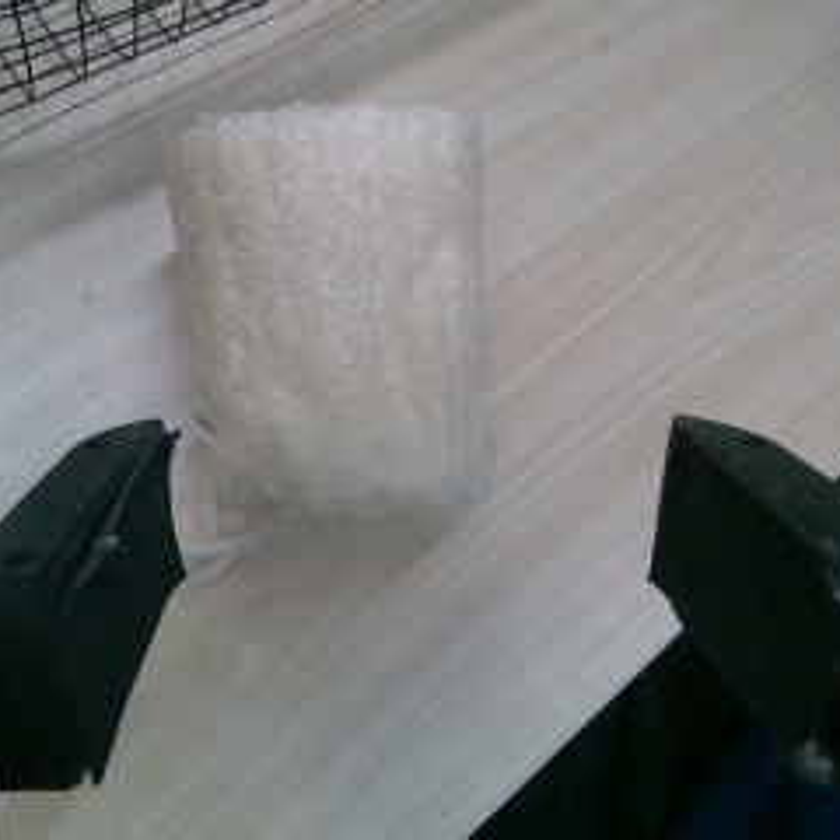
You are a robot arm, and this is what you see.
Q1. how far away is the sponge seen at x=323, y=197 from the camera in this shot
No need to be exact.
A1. ~13 cm

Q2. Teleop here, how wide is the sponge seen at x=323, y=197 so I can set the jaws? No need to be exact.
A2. ~6 cm

